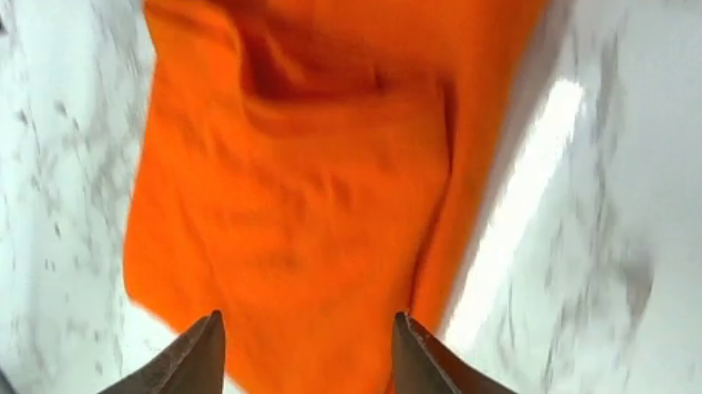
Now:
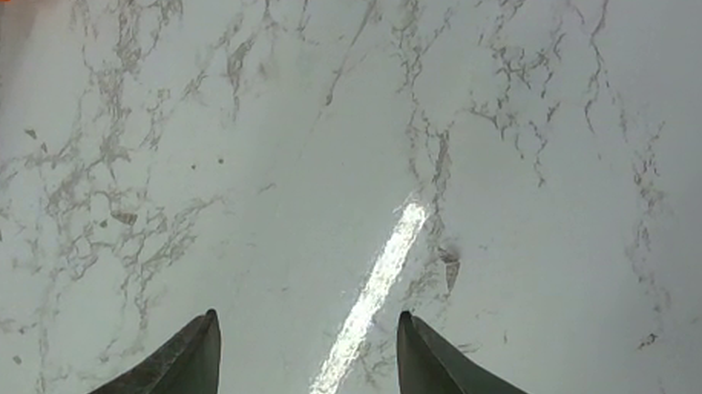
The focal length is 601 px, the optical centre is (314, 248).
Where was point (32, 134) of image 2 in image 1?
[62, 108]
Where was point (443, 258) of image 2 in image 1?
[621, 273]
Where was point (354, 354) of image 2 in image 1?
out of view
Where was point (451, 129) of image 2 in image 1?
[623, 29]
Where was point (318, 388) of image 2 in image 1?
out of view
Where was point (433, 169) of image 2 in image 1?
[590, 108]
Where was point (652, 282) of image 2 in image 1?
out of view
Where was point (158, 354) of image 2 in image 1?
on the gripper
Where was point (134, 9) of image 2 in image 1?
out of view
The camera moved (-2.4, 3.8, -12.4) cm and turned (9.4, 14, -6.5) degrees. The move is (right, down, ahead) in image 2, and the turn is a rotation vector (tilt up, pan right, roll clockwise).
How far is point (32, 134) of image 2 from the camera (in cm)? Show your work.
Same point in image 1: (62, 108)
Lens distortion: small
With the camera's turn undone = (62, 108) rotated by (-9.4, -14, 6.5) degrees = (-108, 157)
Disparity in x = -108 - 32 = -140 px
Pixels from centre = -108 - 314 = -422 px
Depth = (focal length * move right - pixels from centre * move ahead) / disparity = (601 * (-2.4) - (-422) * (-12.4)) / (-140) = (-1442.4 - 5232.8) / (-140) = -6675.2 / (-140) = 47.7 cm
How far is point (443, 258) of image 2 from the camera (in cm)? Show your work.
Same point in image 1: (621, 273)
Lens distortion: small
With the camera's turn undone = (621, 273) rotated by (-9.4, -14, 6.5) degrees = (449, 392)
Disparity in y = 392 - 258 = 134 px
Pixels from centre = 392 - 248 = 144 px
Depth = (focal length * move down - pixels from centre * move ahead) / disparity = (601 * 3.8 - 144 * (-12.4)) / 134 = (2283.8 - (-1785.6)) / 134 = 4069.4 / 134 = 30.4 cm
